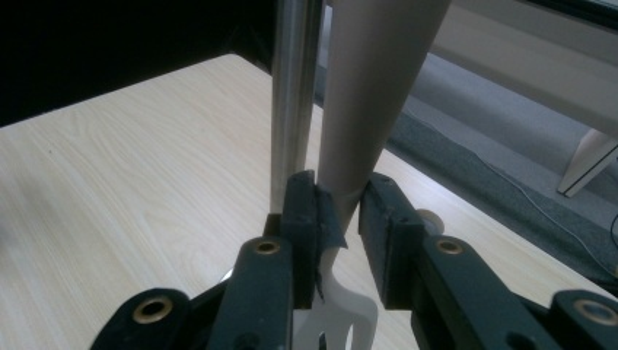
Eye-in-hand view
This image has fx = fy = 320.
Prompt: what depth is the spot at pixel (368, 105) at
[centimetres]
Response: 6.8 centimeters.

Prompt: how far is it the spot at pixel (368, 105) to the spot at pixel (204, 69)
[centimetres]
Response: ~64.9 centimeters

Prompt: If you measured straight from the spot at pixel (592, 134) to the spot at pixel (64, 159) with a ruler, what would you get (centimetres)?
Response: I'd say 213.7 centimeters.

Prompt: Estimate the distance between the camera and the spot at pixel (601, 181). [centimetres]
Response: 156.9 centimeters from the camera.

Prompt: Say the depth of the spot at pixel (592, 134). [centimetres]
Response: It's about 159.9 centimeters away.

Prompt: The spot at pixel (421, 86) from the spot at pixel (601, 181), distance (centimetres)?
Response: Roughly 104.0 centimeters.

